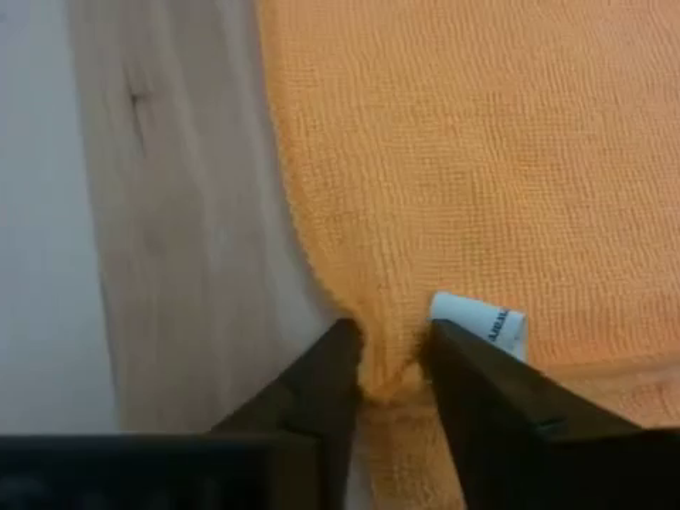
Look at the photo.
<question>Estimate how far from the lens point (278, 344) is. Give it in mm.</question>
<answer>95 mm.</answer>
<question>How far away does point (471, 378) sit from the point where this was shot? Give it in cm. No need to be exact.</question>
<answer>8 cm.</answer>
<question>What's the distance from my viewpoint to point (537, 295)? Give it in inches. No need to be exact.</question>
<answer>4 in.</answer>
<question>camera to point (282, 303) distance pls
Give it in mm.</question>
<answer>96 mm.</answer>
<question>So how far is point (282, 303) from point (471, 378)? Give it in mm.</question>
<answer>40 mm.</answer>
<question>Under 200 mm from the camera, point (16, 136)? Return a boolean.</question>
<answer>True</answer>
